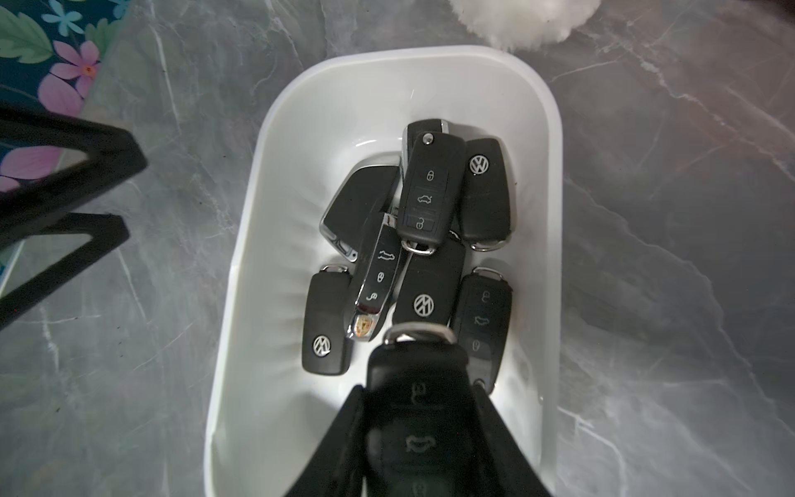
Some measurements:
[request] Tell me if the black buttoned car key at pixel (x=484, y=202) is wider than 0.48 inches.
1: Yes 2: No
[reply] 1
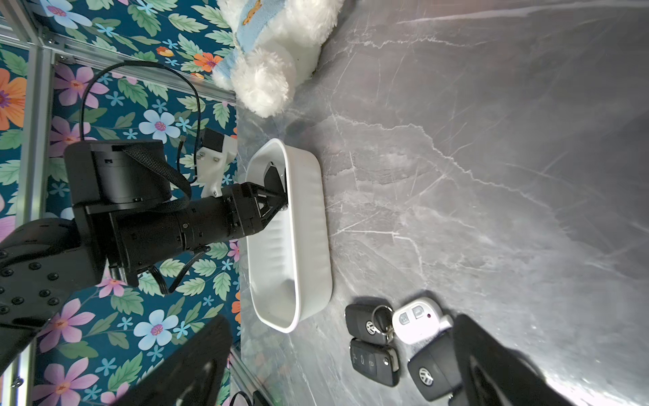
[request] Tell me if the black car key at pixel (x=375, y=361) is wider than 0.8 inches.
1: Yes 2: No
[reply] 1
